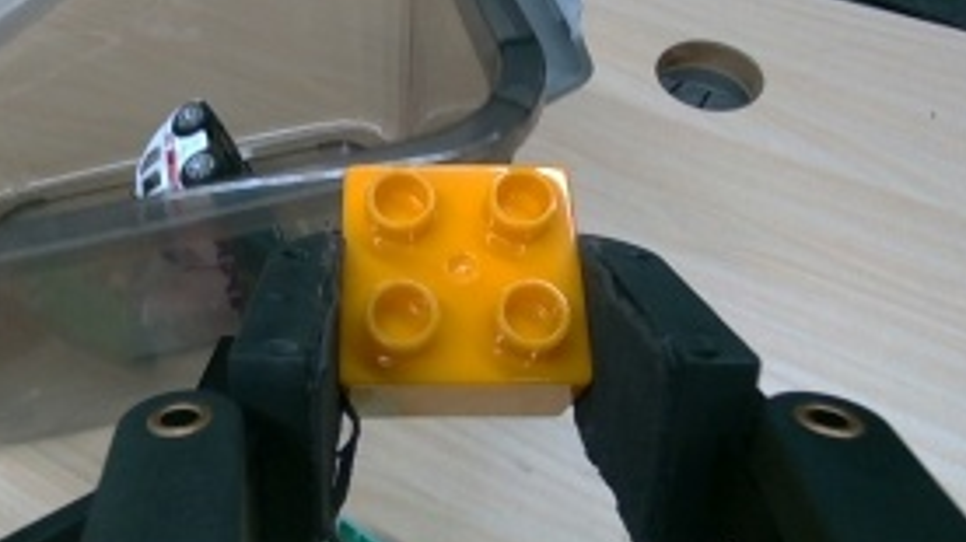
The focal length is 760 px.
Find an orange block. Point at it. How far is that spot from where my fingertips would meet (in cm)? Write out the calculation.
Where the fingertips would meet: at (454, 288), depth ≈ 11.2 cm
Orange block: at (463, 340), depth ≈ 9.3 cm
Forward = object depth - fingertip depth = 9.3 - 11.2 = -1.9 cm
Right of the fingertips ≈ 0.0 cm
Down from the fingertips ≈ 0.5 cm
Distance = √(forward² + right² + down²) = √((-1.9)² + 0.0² + 0.5²) = 2.0 cm
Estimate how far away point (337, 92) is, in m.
0.341
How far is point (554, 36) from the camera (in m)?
0.198
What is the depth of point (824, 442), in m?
0.064
